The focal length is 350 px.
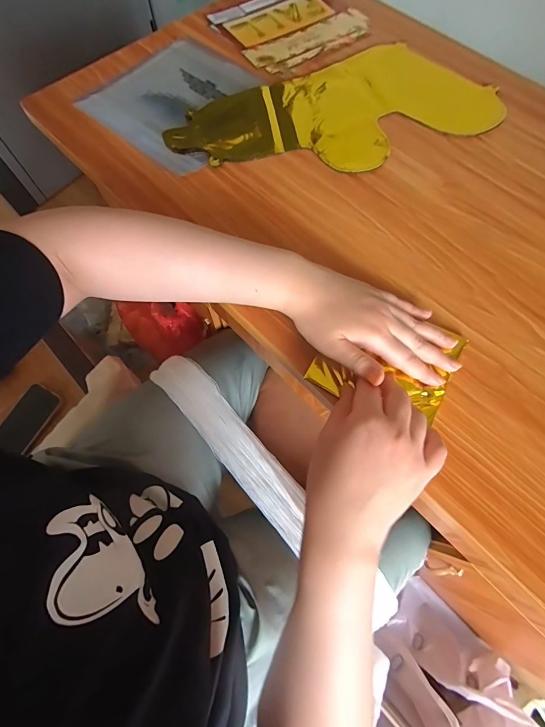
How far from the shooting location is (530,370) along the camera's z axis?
33.7 centimetres

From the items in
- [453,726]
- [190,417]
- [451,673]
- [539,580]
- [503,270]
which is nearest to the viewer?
[539,580]

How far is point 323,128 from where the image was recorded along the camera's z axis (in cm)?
45.3

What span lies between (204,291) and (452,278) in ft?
0.86

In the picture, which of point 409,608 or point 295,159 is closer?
point 295,159

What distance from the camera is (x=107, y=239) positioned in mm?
301

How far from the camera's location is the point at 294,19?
532 millimetres

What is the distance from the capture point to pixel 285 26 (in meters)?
0.52

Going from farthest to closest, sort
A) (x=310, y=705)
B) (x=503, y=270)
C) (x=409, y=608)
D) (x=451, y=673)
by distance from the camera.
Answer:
(x=409, y=608), (x=451, y=673), (x=503, y=270), (x=310, y=705)

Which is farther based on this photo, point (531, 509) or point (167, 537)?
point (167, 537)

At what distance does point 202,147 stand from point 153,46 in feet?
0.80

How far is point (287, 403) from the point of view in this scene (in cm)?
61.5

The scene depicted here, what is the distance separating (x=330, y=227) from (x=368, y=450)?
0.877 ft

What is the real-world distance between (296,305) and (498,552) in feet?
0.87

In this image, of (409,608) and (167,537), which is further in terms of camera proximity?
(409,608)

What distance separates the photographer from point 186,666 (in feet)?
0.88

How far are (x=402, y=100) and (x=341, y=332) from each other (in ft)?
1.26

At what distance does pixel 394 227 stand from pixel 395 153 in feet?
0.37

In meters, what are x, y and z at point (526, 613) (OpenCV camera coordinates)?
(0.294, 0.289, 0.399)

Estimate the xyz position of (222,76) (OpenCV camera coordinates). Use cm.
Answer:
(-7.1, -40.8, 49.1)

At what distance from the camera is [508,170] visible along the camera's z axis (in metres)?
0.43

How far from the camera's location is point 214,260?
30.3cm

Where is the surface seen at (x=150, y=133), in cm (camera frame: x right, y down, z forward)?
(-15.8, -29.9, 44.8)
